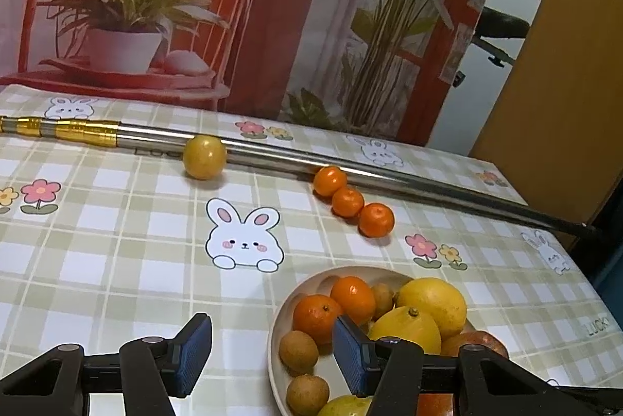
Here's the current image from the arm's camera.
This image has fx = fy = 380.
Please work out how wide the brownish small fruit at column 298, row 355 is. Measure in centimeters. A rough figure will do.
3 cm.
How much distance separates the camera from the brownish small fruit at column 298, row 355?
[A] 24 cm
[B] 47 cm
[A]
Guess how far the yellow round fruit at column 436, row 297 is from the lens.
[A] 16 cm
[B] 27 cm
[B]
